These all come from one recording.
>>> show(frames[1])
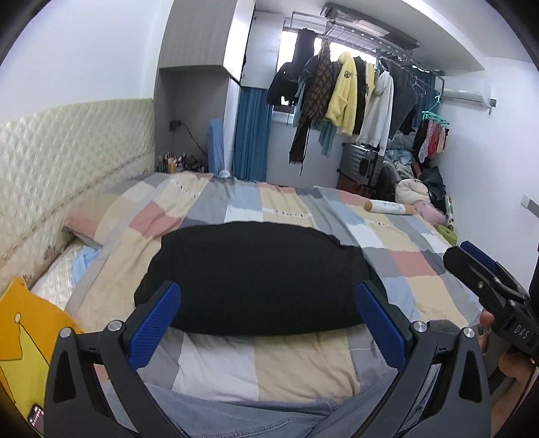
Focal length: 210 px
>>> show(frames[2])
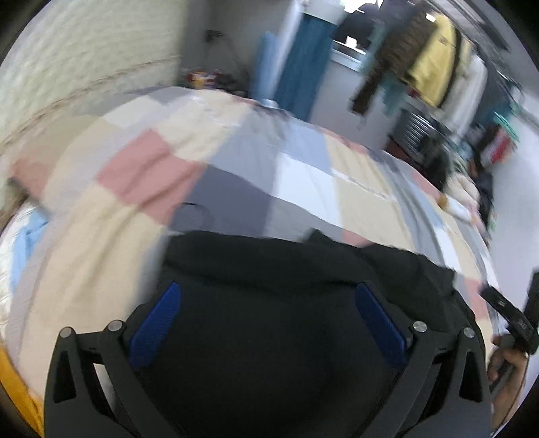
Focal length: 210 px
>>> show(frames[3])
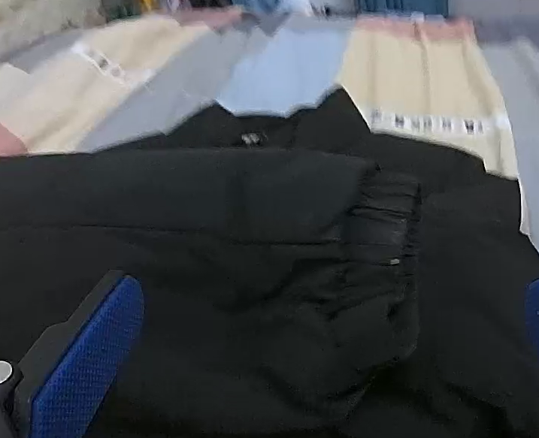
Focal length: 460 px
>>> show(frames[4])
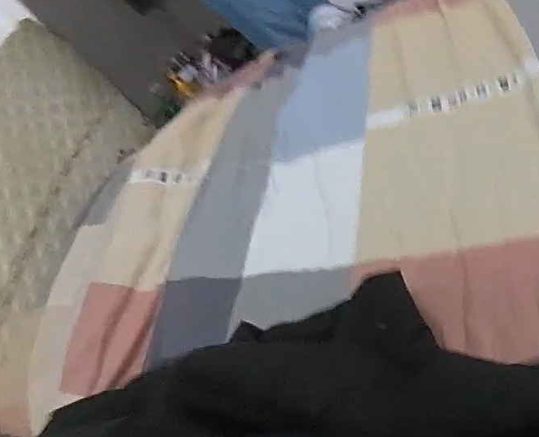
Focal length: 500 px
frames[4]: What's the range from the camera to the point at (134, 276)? About 788 mm.
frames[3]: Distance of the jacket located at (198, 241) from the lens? About 217 mm.
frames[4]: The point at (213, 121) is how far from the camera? About 952 mm.
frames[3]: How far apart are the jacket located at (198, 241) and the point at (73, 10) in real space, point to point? About 1083 mm.
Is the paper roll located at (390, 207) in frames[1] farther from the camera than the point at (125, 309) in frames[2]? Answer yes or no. Yes.
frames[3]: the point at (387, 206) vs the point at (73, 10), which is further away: The point at (73, 10).
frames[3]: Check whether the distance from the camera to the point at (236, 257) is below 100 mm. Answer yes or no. No.
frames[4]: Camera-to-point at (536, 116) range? About 429 mm.
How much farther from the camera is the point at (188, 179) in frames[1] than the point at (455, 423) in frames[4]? 821 mm.
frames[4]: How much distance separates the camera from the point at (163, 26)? About 1516 mm.
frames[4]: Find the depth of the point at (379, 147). About 581 mm.
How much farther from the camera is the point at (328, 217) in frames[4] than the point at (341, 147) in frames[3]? 140 mm.
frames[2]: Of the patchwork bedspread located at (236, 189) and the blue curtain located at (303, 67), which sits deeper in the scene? The blue curtain.
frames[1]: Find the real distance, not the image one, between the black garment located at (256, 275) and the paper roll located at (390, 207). About 1095 mm.
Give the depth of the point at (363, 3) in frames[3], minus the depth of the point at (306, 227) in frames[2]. 1522 mm.
